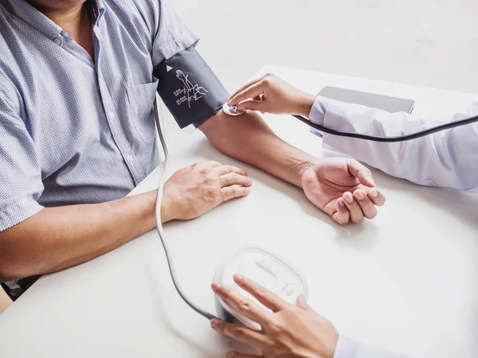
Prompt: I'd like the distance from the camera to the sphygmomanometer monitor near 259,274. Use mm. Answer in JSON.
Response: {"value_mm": 817}

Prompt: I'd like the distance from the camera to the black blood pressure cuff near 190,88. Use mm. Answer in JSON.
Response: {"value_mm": 1098}

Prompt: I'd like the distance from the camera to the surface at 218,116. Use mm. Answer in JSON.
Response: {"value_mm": 1097}

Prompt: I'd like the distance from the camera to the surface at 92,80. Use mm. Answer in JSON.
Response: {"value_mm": 985}

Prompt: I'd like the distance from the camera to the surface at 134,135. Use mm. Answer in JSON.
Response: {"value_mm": 1067}

